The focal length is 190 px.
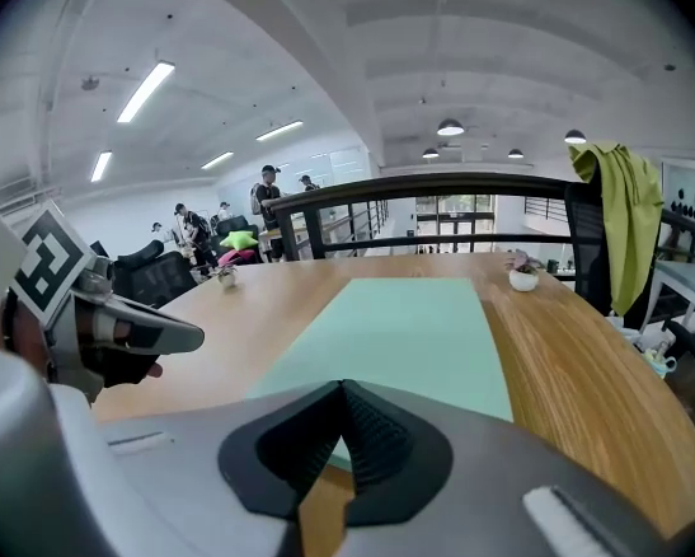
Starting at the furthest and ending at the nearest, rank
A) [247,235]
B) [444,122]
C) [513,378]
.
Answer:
[444,122] → [247,235] → [513,378]

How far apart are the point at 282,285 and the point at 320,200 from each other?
0.39 m

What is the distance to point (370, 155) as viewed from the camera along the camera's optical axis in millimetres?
4682

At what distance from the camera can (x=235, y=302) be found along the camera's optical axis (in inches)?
18.90

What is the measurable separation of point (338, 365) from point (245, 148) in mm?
6015

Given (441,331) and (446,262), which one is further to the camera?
(446,262)

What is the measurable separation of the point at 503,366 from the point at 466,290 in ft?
0.48

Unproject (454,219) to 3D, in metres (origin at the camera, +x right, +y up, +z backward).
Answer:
(3.987, 2.241, -6.531)

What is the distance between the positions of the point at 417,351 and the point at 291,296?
35.0 centimetres

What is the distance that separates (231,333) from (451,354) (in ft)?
1.24

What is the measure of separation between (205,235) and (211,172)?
10.899 ft

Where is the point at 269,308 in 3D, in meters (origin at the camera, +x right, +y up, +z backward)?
(-0.179, -0.068, -0.421)

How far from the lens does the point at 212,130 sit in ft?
11.38

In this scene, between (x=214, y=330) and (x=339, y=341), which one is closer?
(x=339, y=341)

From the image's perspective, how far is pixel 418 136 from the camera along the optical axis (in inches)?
195.06

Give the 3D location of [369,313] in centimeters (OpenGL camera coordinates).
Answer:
(3.0, -4.8, -26.0)

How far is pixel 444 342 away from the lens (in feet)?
0.60

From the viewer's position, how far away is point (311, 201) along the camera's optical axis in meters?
0.74

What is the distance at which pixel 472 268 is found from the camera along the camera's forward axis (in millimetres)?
459

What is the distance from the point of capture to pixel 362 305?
309 mm

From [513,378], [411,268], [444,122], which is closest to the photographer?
[513,378]

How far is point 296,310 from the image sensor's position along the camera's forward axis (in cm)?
39.2
